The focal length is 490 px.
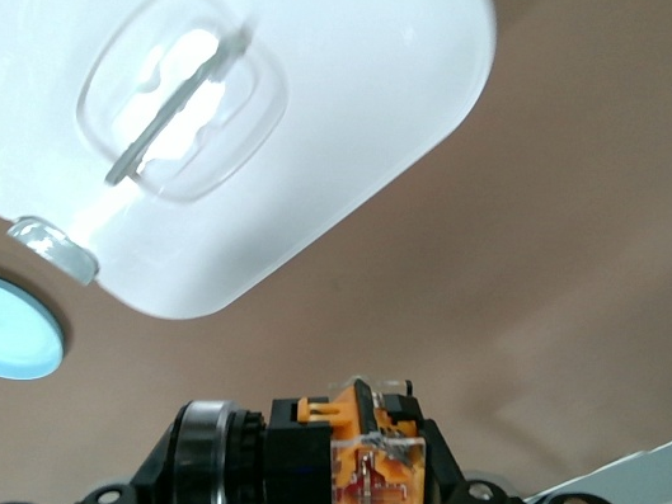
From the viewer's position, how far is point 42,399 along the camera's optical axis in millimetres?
727

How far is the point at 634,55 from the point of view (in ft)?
1.290

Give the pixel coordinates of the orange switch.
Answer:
(352,469)

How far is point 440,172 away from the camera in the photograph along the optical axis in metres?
0.465

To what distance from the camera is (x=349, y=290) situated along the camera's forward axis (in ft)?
1.825

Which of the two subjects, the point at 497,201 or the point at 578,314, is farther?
the point at 578,314

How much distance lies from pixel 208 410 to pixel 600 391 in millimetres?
632

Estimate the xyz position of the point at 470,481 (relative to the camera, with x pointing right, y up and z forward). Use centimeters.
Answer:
(3.2, -5.4, 11.4)

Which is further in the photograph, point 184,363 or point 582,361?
point 184,363

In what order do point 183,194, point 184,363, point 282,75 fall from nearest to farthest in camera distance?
point 282,75
point 183,194
point 184,363

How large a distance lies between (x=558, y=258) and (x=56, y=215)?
459 millimetres

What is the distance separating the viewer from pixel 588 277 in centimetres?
52.2

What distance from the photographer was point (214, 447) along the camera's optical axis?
12.3cm

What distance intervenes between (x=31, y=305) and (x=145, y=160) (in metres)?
0.405

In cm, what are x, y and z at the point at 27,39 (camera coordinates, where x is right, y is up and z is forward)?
(-17.0, 11.7, 27.0)

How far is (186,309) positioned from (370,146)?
195mm

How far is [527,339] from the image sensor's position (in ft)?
1.902

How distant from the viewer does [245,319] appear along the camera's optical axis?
596 mm
